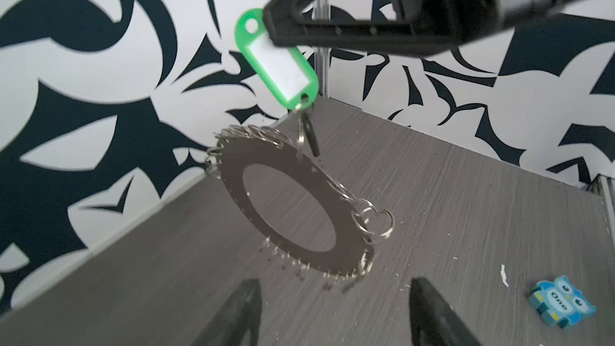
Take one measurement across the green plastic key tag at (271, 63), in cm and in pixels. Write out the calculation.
Real size ≈ 2.1 cm
Endpoints: (258, 74), (294, 46)
Size in the image = √((294 − 258)² + (74 − 46)²) = 46 px
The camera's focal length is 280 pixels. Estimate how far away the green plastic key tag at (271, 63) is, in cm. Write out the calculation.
Depth = focal length × real size ÷ size in the image = 280 × 2.1 ÷ 46 = 12.8 cm
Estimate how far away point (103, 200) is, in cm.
45.8
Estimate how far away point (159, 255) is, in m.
0.440
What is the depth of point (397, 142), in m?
0.682
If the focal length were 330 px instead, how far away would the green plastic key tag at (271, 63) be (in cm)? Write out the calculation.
Depth = focal length × real size ÷ size in the image = 330 × 2.1 ÷ 46 = 15.1 cm
